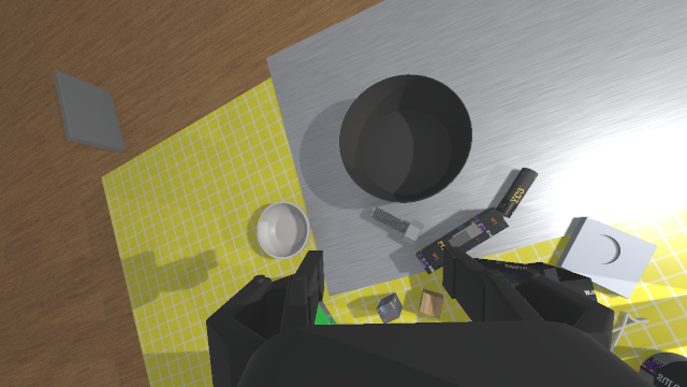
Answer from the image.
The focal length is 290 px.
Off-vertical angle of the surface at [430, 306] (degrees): 90°
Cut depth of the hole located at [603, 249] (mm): 4 millimetres
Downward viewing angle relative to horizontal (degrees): 73°
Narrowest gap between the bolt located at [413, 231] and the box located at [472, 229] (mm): 12 millimetres
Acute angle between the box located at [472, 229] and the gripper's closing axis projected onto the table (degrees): 31°
